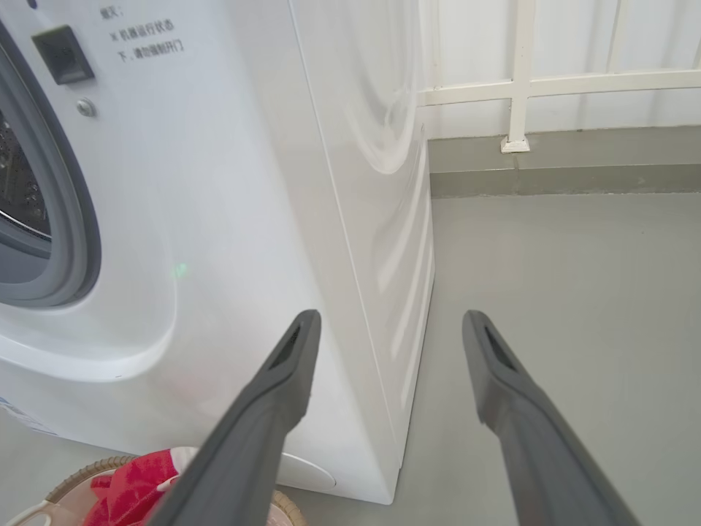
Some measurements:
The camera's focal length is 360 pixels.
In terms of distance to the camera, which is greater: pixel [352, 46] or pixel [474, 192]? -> Looking at pixel [352, 46] and pixel [474, 192], the one further back is pixel [474, 192].
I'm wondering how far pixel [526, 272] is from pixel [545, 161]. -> The real-world distance between pixel [545, 161] and pixel [526, 272] is approximately 38.1 cm.
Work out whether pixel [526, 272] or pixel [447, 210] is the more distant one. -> Measured from the camera, the farther of pixel [526, 272] and pixel [447, 210] is pixel [447, 210].
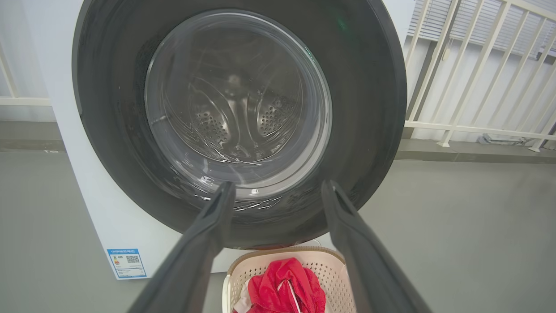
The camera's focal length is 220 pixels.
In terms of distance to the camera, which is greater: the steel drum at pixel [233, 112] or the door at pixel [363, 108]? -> Looking at the steel drum at pixel [233, 112] and the door at pixel [363, 108], the one further back is the steel drum.
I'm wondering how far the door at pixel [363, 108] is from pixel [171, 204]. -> The real-world distance between pixel [171, 204] and the door at pixel [363, 108] is approximately 37.6 cm.
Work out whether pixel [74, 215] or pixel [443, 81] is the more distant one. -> Measured from the camera, the farther of pixel [74, 215] and pixel [443, 81] is pixel [443, 81].
